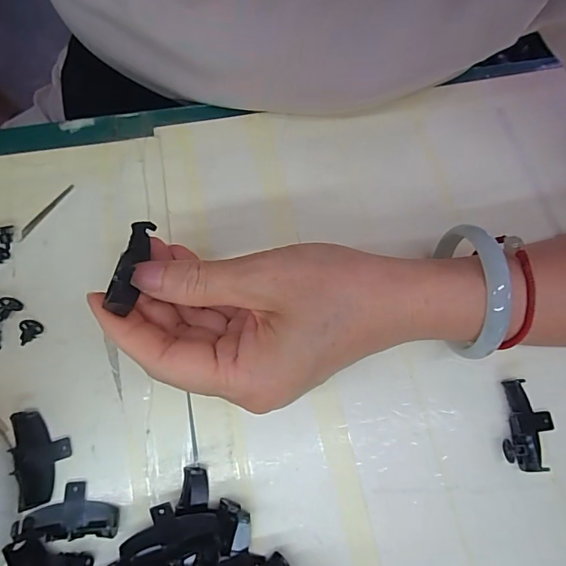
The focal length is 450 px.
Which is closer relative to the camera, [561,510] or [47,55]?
[561,510]

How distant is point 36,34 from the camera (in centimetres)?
126.9

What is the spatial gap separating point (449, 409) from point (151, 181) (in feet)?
0.66

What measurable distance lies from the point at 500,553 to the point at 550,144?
220 mm

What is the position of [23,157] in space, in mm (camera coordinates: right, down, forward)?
(-148, -71, 255)

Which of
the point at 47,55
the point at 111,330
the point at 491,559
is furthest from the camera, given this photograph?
the point at 47,55

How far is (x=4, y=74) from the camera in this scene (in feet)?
4.20

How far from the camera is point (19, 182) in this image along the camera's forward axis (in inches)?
9.85

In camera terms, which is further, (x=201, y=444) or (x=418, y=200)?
(x=418, y=200)

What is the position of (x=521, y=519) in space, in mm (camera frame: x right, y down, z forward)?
(111, 110, 208)

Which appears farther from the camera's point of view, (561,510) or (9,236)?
(9,236)

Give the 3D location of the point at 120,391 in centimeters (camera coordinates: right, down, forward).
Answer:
(-7.9, 5.3, 22.0)

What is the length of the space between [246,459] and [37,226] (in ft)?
0.54

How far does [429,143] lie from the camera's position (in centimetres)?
26.3

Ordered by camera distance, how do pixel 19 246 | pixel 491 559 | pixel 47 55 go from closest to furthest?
pixel 491 559
pixel 19 246
pixel 47 55

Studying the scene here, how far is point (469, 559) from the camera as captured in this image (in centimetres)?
20.3

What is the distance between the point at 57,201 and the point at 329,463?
199 mm

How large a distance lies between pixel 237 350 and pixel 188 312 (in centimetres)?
4.4

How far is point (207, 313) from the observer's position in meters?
0.21

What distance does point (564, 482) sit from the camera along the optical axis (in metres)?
0.21

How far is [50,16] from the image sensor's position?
1.26 m

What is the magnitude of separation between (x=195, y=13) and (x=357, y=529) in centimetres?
25.7

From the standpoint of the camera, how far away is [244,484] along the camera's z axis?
0.687 ft
